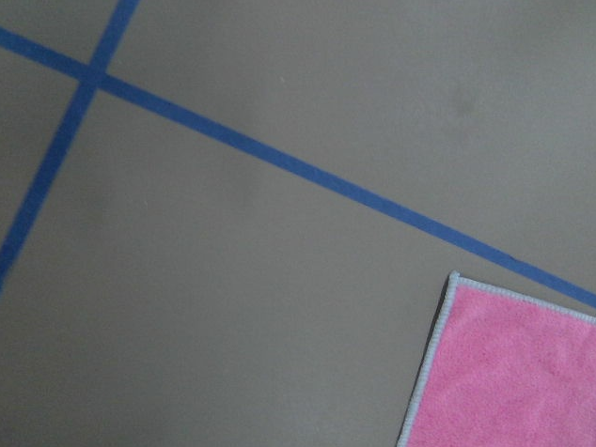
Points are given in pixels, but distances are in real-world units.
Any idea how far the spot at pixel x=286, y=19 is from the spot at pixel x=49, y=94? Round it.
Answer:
About 15cm.
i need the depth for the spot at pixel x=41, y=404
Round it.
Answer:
About 25cm.
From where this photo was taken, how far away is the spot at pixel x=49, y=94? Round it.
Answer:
About 24cm.
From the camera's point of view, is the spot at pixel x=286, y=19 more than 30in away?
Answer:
Nope.
